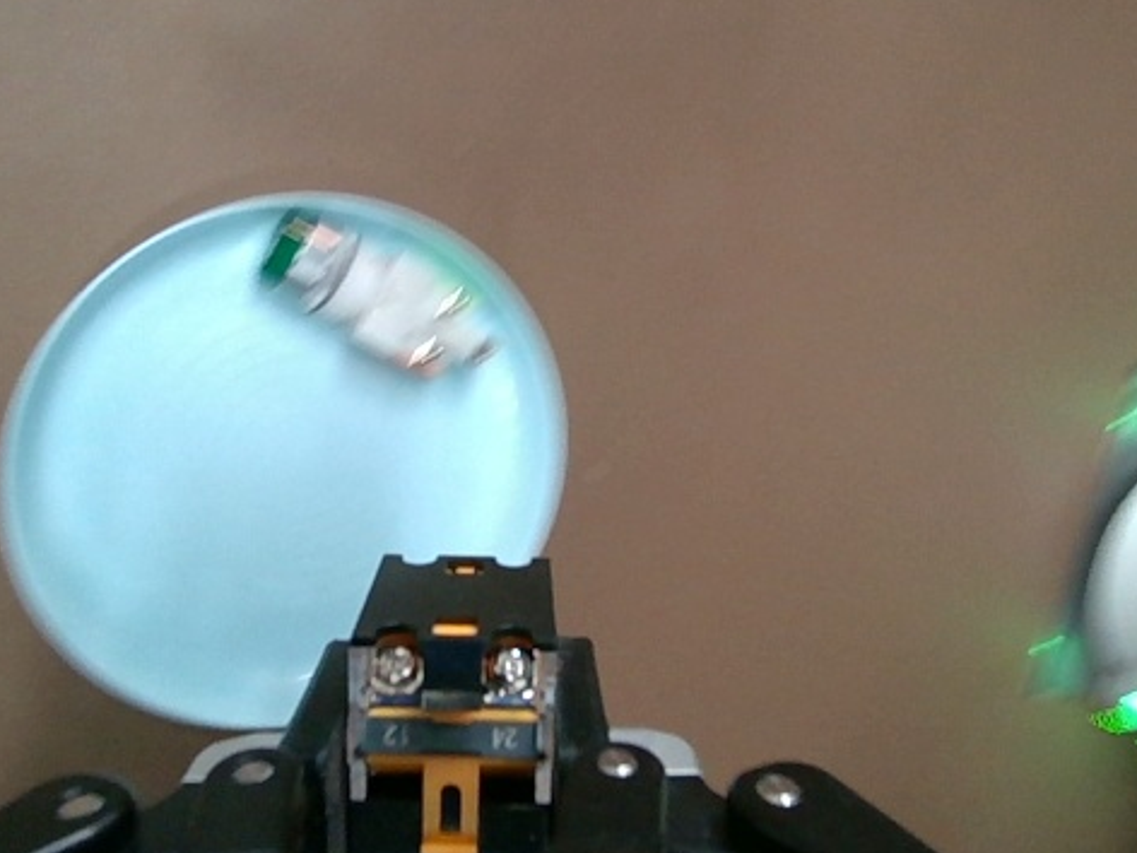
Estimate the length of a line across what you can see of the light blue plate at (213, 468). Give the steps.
Physical span ≈ 18.9 cm
Edges: (27, 605), (511, 284)
Span in the image = √((511 - 27)² + (605 - 284)²) = 581 px
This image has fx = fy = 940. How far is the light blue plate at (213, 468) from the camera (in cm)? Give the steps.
Distance from the camera = focal length · physical span / span in the image = 940 · 18.9 / 581 = 30.6 cm
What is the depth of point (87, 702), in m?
0.315
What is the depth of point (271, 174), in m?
0.312
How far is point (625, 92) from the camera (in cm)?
35.8
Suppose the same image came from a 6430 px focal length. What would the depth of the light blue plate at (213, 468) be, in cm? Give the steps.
Distance from the camera = focal length · physical span / span in the image = 6430 · 18.9 / 581 = 209.2 cm
